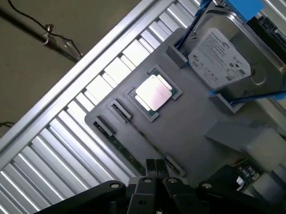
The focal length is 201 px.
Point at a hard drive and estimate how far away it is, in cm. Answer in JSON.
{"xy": [225, 62], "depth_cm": 20.7}
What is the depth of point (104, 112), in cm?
30.3
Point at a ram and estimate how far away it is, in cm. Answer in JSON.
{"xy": [133, 142], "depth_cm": 30.1}
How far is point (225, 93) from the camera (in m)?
0.265
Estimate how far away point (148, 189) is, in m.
0.099
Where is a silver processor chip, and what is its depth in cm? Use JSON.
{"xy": [154, 92], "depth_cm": 28.7}
